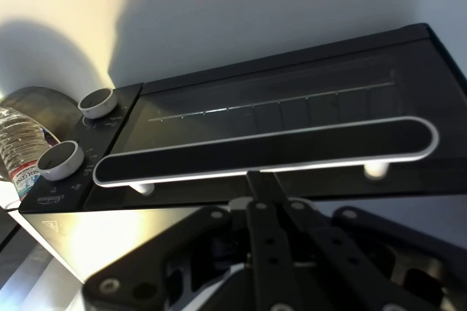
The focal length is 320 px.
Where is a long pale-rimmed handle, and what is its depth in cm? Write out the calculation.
Pixel: (268, 149)
Opposite edges: (94, 181), (438, 142)
Span in pixels = √((438 − 94)² + (181 − 142)²) = 346 px
True span ≈ 20.3 cm
Depth = focal length × true span / span in pixels = 320 × 20.3 / 346 = 18.8 cm
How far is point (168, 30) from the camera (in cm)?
35.9
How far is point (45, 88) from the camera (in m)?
0.451
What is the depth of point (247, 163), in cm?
18.4
